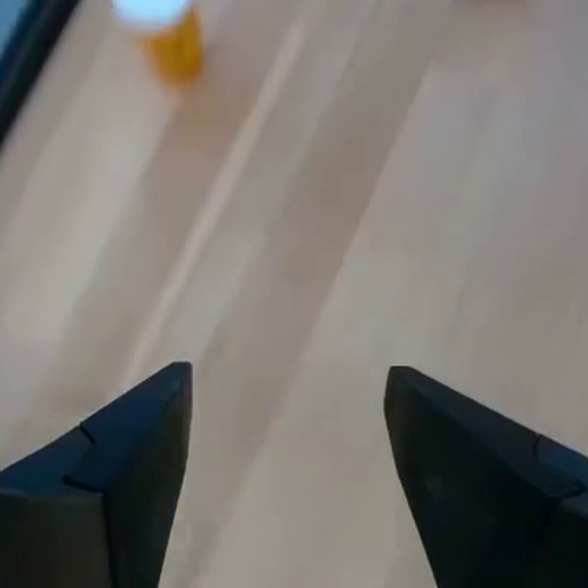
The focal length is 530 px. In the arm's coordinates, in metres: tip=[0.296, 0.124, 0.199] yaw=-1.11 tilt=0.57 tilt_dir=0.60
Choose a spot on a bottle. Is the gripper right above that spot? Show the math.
Bottle: at (164, 33)
Going straight down, the gripper lands at: (294, 407)
Gap right in the picture ~ -0.068 m
Gap up in the picture ~ 0.205 m
Picture right, in the arm's axes = (cos(yaw), sin(yaw)) = (cos(-1.11), sin(-1.11)) = (0.445, -0.896)
Picture up, in the arm's axes = (-sin(yaw), cos(yaw)) = (0.896, 0.445)
Move = gap right * picture right + gap up * picture up = -0.068 * (0.445, -0.896) + 0.205 * (0.896, 0.445) = (0.153, 0.152) m
Goal = tip + move = (0.296, 0.124) + (0.153, 0.152) = (0.449, 0.276) m
Distance to move = sqrt(0.153**2 + 0.152**2) = 0.216 m
Lined up (within 0.02 m)? 0.216 >= 0.02, so no
